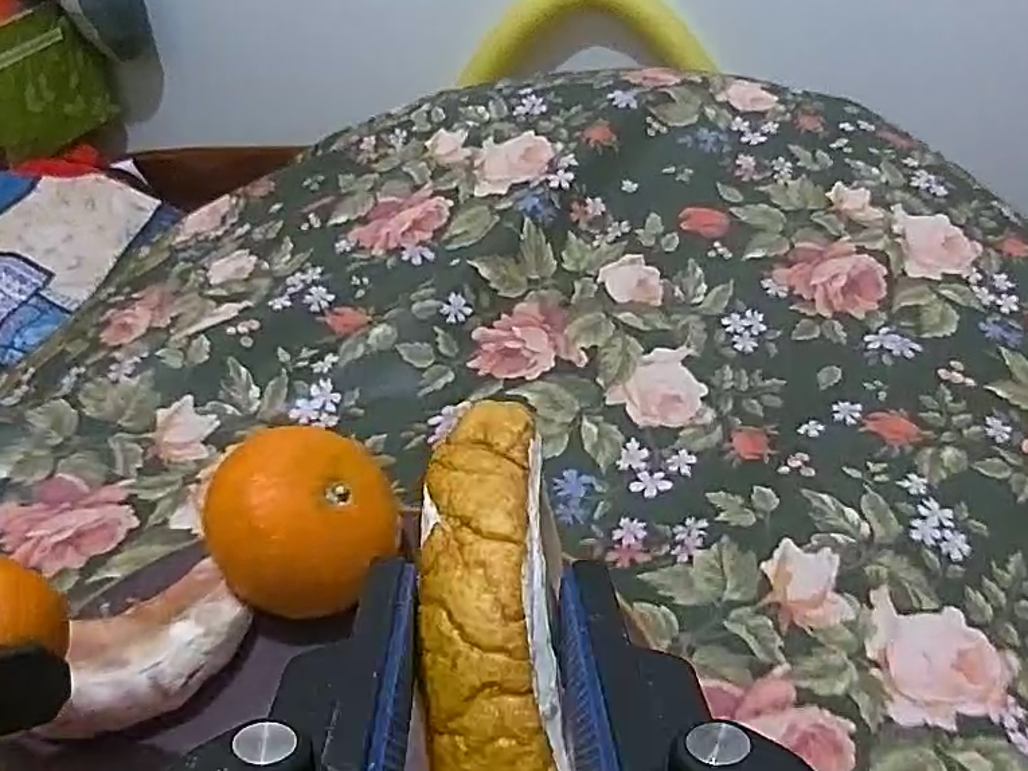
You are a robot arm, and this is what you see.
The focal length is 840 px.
Prompt: I'm curious how wide the orange at x=297, y=511 is. (in meters) Answer in a sentence.
Response: To fit around the orange at x=297, y=511, the fingers should spread 0.062 m.

Prompt: Is the floral cloth or the orange at x=297, y=511 the nearer one? Answer in a sentence.
Response: Of the floral cloth and the orange at x=297, y=511, the camera is closer to the orange.

Prompt: Could you tell me how far apart the orange at x=297, y=511 and the floral cloth at x=841, y=437 really are? (in meters) Answer in a sentence.
Response: The straight-line distance between the orange at x=297, y=511 and the floral cloth at x=841, y=437 is 0.215 m.

